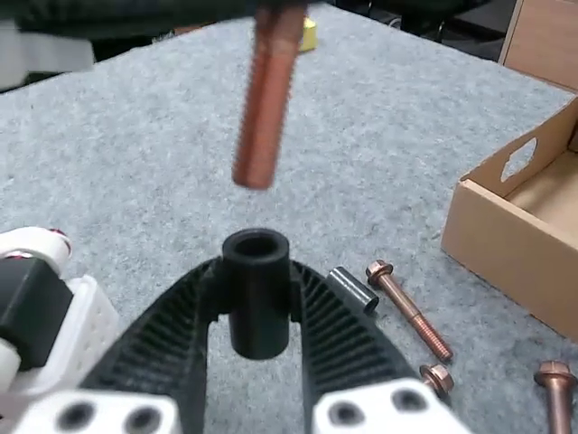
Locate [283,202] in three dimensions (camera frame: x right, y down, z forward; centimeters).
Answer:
(0.0, -0.9, 34.9)

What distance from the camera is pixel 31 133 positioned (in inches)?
18.84

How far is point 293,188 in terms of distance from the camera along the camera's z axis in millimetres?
360

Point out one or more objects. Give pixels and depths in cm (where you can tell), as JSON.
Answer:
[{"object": "spare sleeve", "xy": [352, 287]}, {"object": "black sleeve", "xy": [257, 293], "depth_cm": 12.0}]

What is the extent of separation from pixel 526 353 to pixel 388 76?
354 millimetres

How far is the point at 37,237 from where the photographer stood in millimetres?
177

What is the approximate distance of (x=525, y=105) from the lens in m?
0.42

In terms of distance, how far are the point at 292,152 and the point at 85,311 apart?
0.856 ft

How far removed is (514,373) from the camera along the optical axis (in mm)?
229

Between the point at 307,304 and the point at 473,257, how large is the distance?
19.8cm

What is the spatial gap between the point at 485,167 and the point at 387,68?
27.7cm

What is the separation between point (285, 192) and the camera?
0.36 metres

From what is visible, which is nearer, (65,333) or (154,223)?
(65,333)

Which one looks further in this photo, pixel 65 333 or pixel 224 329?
pixel 224 329

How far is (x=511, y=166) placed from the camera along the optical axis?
352 mm

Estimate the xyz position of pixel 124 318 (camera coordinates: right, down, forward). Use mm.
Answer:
(-108, 73, 280)

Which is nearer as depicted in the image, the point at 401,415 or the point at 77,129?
the point at 401,415

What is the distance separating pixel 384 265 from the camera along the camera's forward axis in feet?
0.90
